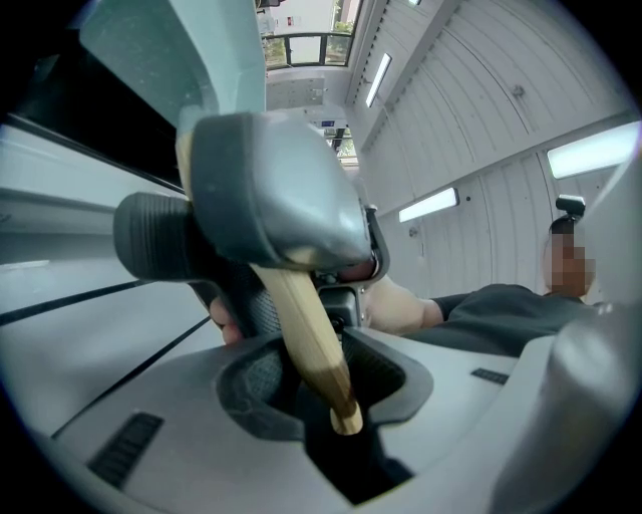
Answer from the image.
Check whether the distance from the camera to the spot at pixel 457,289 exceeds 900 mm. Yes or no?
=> yes
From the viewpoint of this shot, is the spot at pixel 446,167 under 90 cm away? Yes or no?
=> no
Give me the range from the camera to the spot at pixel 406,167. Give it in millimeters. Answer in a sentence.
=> The depth of the spot at pixel 406,167 is 2300 mm.
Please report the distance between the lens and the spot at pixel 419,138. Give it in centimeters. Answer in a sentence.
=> The spot at pixel 419,138 is at a depth of 177.6 cm.
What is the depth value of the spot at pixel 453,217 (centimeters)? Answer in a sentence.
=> The camera is separated from the spot at pixel 453,217 by 161.9 cm.
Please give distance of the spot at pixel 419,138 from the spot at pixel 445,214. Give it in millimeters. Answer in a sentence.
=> The distance from the spot at pixel 419,138 to the spot at pixel 445,214 is 1293 mm.
